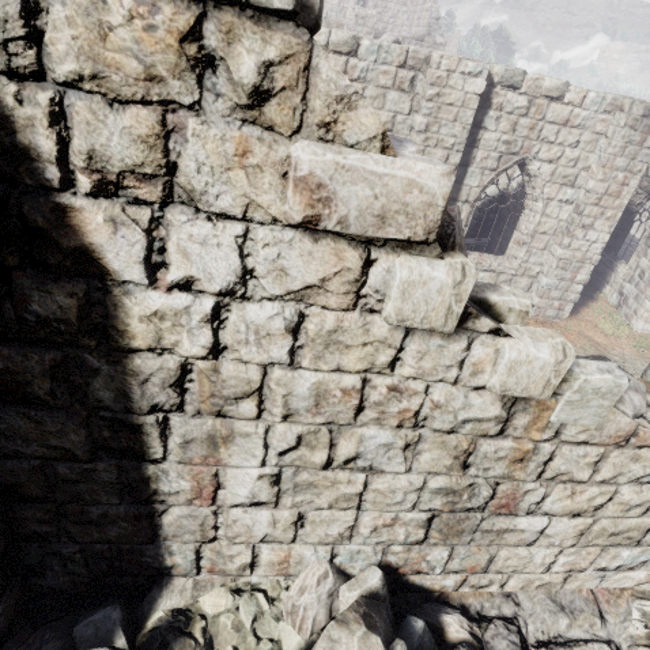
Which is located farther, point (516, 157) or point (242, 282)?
point (516, 157)

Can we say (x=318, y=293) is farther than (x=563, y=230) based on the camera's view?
No

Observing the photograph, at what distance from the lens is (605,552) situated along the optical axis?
3875 millimetres

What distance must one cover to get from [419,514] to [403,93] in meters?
9.47

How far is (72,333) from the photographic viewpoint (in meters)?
2.27

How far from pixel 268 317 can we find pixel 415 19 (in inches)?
1457

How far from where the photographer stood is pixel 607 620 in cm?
401

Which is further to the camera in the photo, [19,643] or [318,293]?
[19,643]

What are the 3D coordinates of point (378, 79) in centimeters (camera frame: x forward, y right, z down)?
(957, 125, -569)

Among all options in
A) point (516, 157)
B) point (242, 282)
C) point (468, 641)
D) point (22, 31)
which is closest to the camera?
point (22, 31)

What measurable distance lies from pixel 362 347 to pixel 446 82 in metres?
9.27

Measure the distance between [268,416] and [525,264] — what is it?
1188 centimetres

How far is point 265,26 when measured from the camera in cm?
156

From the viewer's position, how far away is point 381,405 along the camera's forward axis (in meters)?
2.70

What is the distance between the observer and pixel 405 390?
8.69ft

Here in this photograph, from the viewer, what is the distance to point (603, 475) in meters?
3.23

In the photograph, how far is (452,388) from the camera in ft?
8.73

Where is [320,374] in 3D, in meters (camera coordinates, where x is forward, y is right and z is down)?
(2.53, -0.02, 0.28)

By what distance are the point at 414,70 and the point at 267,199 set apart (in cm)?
951

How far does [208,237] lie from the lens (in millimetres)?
2023

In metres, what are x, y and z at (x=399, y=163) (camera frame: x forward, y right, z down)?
(1.84, 0.33, -0.71)

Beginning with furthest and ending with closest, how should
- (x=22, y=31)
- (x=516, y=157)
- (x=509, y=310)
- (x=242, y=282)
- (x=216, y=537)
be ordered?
(x=516, y=157)
(x=216, y=537)
(x=509, y=310)
(x=242, y=282)
(x=22, y=31)

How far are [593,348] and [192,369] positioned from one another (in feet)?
41.3
